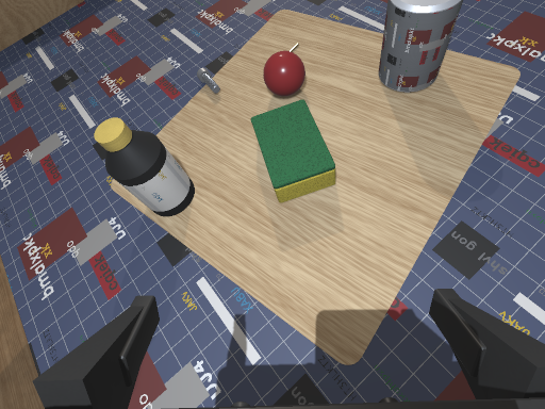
Point x=55, y=262 is how far from the camera? Measure in millimetres. Number only.
383

Estimate how far from the lens the bottle @ x=145, y=167 is. Measure in millimetres. Number only.
306

distance from camera to the ball @ x=284, y=74? Measure in millimetres. Number only.
393

If I'm looking through this camera, how far away is the can @ x=415, y=42? Measure in millimetres. Number only.
337

From the viewpoint of this shot, is the bolt @ x=207, y=80 under 960 mm away?
yes

Tell me the distance between the camera and the sponge @ x=294, y=151. Measure in millimetres. Number only.
344

Taking 440 mm as the threshold, is point x=515, y=212 beyond it from the camera?
no

